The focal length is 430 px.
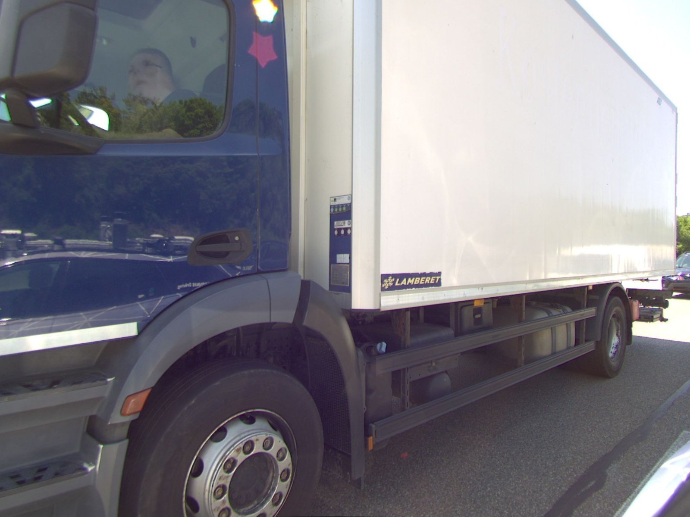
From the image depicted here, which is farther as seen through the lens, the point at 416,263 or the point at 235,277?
the point at 416,263

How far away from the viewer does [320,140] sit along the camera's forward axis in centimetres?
278

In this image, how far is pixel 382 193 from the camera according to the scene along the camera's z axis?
2.44m

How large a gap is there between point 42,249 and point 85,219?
0.56 feet

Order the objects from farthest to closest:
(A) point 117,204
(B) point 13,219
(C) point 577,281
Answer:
(C) point 577,281
(A) point 117,204
(B) point 13,219

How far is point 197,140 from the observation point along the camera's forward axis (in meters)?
2.05

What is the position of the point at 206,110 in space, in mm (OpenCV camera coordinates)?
(-637, -657, 1943)

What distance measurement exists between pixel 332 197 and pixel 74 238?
62.4 inches

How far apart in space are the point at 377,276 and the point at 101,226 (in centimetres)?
139

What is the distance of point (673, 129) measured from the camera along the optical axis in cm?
700

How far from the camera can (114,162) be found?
159 centimetres

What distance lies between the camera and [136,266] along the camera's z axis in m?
1.65

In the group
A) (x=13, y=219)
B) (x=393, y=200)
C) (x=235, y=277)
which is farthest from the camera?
(x=393, y=200)

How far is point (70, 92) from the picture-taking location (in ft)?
4.34

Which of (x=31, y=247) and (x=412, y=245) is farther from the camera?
(x=412, y=245)

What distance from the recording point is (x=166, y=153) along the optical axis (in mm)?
1724

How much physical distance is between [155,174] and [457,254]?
6.56 feet

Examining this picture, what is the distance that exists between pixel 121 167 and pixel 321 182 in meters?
1.40

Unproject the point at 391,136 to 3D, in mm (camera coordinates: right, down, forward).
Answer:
(267, -670, 2437)

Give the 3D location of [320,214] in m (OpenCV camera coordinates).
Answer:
(-0.16, -0.27, 2.79)

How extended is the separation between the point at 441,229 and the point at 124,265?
191cm

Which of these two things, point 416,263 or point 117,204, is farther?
point 416,263

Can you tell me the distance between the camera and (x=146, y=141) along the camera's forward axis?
5.39 ft
